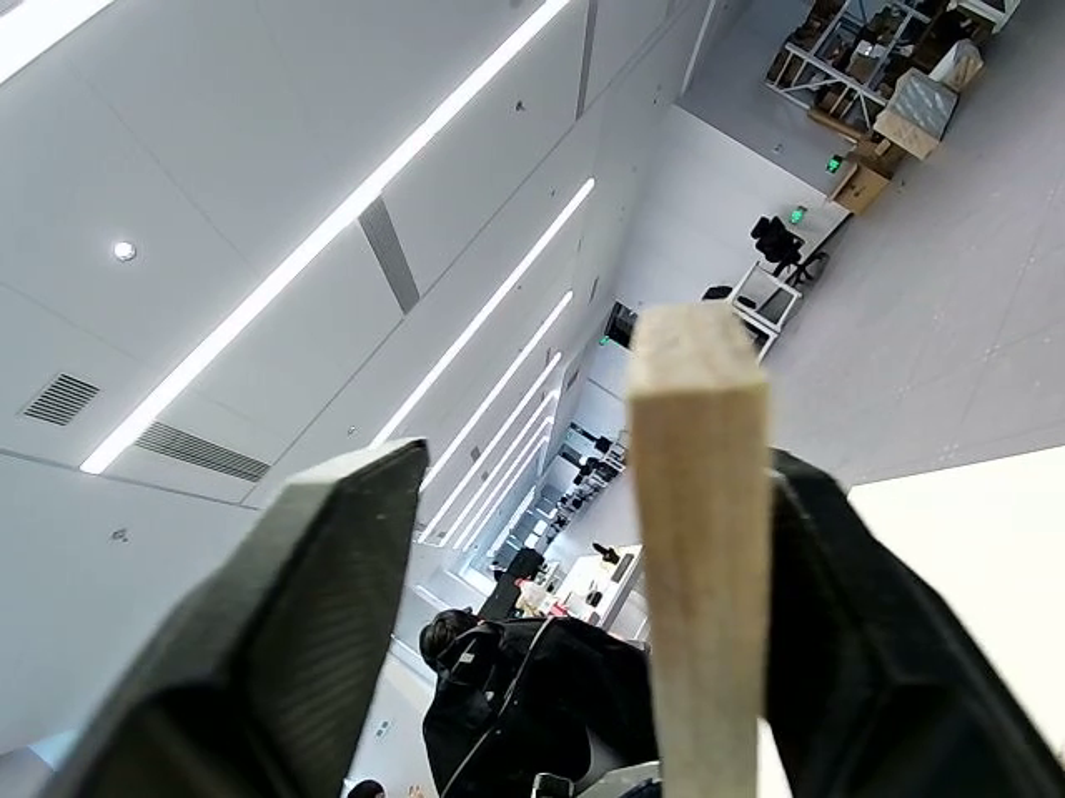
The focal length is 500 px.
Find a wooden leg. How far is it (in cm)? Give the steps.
Location: (699, 549)
Edge pixels: (643, 551), (771, 548)
Size in the image = sqrt((771 - 643)^2 + (551 - 548)^2) = 128 px
Physical size: about 1.5 cm
Distance = focal length * physical size / size in the image = 500 * 1.5 / 128 = 5.9 cm
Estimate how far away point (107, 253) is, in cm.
163.1
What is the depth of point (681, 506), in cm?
6.2
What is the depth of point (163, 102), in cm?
153.7
